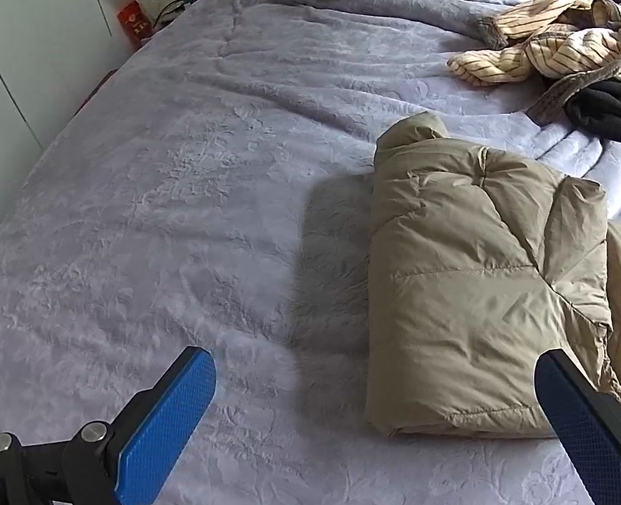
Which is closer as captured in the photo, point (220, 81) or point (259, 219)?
point (259, 219)

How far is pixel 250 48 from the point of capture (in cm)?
89.8

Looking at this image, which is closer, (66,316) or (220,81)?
(66,316)

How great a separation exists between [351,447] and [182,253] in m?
0.347

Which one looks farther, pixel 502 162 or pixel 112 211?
pixel 112 211

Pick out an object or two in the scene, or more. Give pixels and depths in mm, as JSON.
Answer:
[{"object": "lavender bedspread", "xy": [182, 187], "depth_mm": 616}, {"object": "tan puffer jacket", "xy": [494, 287], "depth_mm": 305}]

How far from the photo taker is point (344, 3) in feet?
3.057

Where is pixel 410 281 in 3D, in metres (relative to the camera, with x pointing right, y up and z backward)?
(0.089, -0.026, -0.339)

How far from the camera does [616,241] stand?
30.8 cm

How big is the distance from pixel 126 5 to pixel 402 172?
1.920 metres

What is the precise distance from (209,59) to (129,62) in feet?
1.019

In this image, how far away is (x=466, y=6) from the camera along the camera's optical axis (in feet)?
2.531

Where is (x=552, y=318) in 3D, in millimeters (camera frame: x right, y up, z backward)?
(206, -60, -281)

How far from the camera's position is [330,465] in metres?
0.339

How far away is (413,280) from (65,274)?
1.791 ft

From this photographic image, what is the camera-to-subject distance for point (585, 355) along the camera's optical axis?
0.275 meters

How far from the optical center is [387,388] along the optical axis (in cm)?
32.1

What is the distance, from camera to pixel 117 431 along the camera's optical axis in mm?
77
